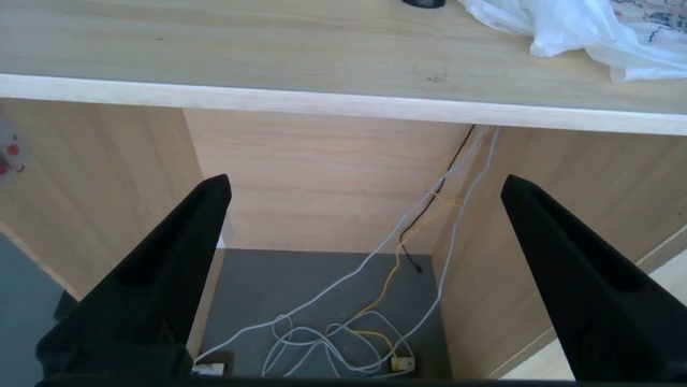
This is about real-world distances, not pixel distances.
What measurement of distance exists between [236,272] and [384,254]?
50.3 centimetres

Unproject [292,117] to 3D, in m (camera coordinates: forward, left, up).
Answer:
(0.835, 0.111, 0.201)

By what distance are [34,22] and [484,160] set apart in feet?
2.750

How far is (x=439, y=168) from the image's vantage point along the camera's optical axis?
3.122 feet

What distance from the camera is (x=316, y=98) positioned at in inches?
10.29

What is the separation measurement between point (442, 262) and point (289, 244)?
51.6 centimetres

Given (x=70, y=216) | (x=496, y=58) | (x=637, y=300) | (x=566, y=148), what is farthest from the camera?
(x=566, y=148)

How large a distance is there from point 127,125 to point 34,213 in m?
0.231

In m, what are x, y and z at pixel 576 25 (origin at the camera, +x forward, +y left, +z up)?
(0.282, -0.193, 0.145)

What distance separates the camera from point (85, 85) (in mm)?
255

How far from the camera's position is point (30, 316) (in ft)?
3.295

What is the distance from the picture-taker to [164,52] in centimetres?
27.4

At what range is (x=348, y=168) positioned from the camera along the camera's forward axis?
0.954 m

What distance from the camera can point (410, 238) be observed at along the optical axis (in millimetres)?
1180

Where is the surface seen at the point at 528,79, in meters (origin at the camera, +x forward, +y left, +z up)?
(0.288, -0.157, 0.102)

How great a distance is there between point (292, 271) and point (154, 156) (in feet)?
2.010

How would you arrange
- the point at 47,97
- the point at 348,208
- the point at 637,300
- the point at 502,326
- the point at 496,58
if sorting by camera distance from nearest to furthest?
the point at 637,300
the point at 47,97
the point at 496,58
the point at 502,326
the point at 348,208

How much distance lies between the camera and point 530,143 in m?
0.684

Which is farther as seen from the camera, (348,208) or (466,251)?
(348,208)

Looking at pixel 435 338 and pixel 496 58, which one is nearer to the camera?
pixel 496 58

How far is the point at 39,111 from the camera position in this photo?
42.5cm

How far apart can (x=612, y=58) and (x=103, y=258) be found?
69.0cm
